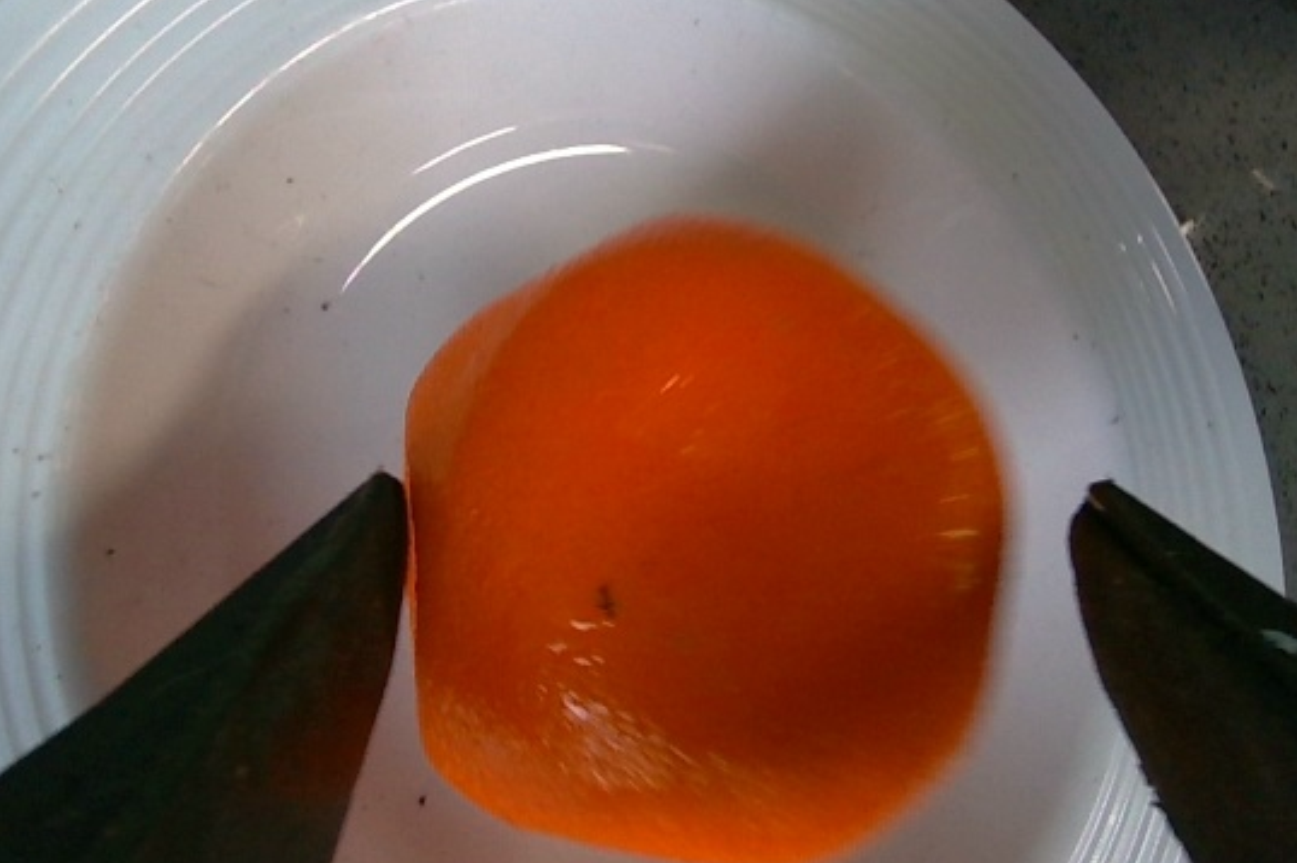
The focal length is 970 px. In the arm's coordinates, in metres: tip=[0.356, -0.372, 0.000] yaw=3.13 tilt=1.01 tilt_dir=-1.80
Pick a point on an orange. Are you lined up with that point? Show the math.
Orange: pixel (702, 478)
Going straight down, the gripper lands at: (729, 508)
Gap right in the picture ~ -0.009 m
Gap up in the picture ~ -0.001 m
Picture right, in the arm's axes = (cos(yaw), sin(yaw)) = (cos(3.13), sin(3.13)) = (-1.000, 0.012)
Picture up, in the arm's axes = (-sin(yaw), cos(yaw)) = (-0.012, -1.000)
Move = gap right * picture right + gap up * picture up = -0.009 * (-1.000, 0.012) + (-0.001) * (-0.012, -1.000) = (0.009, 0.001) m
New position = tip + move = (0.356, -0.372) + (0.009, 0.001) = (0.365, -0.371) m
Length of the move = sqrt(0.009**2 + 0.001**2) = 0.009 m
Lined up (within 0.02 m)? 0.009 < 0.02, so yes
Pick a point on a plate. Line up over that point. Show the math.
Plate: pixel (365, 73)
Going straight down, the gripper lands at: (729, 508)
Gap right in the picture ~ -0.044 m
Gap up in the picture ~ 0.066 m
Picture right, in the arm's axes = (cos(yaw), sin(yaw)) = (cos(3.13), sin(3.13)) = (-1.000, 0.012)
Picture up, in the arm's axes = (-sin(yaw), cos(yaw)) = (-0.012, -1.000)
Move = gap right * picture right + gap up * picture up = -0.044 * (-1.000, 0.012) + 0.066 * (-0.012, -1.000) = (0.043, -0.067) m
New position = tip + move = (0.356, -0.372) + (0.043, -0.067) = (0.399, -0.439) m
Length of the move = sqrt(0.043**2 + (-0.067)**2) = 0.080 m
Lined up before moving (within 0.02 m)? 0.080 >= 0.02, so no
